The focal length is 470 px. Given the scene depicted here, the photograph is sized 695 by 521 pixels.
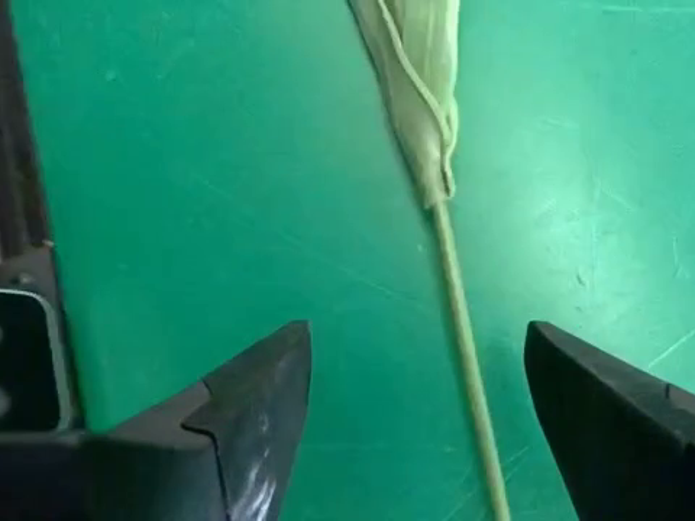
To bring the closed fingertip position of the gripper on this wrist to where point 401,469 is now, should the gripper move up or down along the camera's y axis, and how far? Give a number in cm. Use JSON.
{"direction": "down", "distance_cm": 3.3}

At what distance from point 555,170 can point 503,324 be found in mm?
43

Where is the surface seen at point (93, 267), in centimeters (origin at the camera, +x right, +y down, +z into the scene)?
(-6.9, 0.2, 13.1)

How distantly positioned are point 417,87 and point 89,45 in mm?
96

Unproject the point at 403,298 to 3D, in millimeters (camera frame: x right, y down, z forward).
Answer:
(15, 10, 120)

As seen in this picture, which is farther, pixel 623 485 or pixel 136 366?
pixel 136 366

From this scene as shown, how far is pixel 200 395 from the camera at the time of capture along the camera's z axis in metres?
0.070

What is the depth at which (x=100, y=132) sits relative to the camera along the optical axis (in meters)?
0.135

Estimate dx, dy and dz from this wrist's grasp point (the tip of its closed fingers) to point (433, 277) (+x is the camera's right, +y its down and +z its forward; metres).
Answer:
(0.005, -0.015, 0.012)

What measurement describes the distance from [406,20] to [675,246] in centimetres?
9.2

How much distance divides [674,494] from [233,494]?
59mm

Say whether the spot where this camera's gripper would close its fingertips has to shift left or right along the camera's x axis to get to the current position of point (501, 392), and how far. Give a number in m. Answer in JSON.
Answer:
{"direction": "right", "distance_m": 0.021}

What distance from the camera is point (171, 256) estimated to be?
5.03 inches

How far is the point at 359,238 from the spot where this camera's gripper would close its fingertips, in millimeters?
33

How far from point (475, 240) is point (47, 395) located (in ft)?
0.382

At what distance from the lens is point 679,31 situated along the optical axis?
12.1 cm

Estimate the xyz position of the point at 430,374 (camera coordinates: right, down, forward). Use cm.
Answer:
(2.1, 2.9, 11.7)

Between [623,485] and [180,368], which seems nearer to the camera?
[623,485]

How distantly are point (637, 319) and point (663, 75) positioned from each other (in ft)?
0.217

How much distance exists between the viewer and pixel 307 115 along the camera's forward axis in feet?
0.419

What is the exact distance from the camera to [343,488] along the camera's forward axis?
0.116 m

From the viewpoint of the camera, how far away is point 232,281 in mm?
125

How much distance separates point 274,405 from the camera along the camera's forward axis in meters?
0.079

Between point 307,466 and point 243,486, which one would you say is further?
point 307,466

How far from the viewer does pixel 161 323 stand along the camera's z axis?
0.126m
